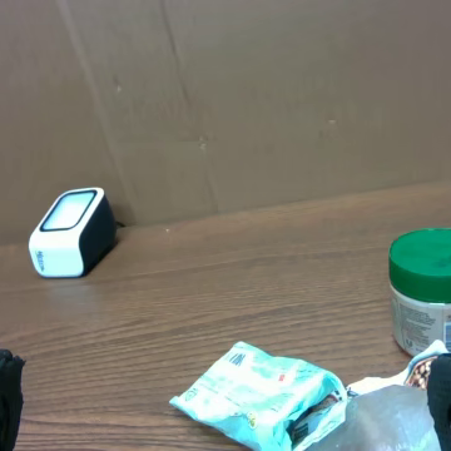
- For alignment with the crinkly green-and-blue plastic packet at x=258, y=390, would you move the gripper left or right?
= right
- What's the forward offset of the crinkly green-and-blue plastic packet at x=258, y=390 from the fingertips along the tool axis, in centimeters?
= 13.7
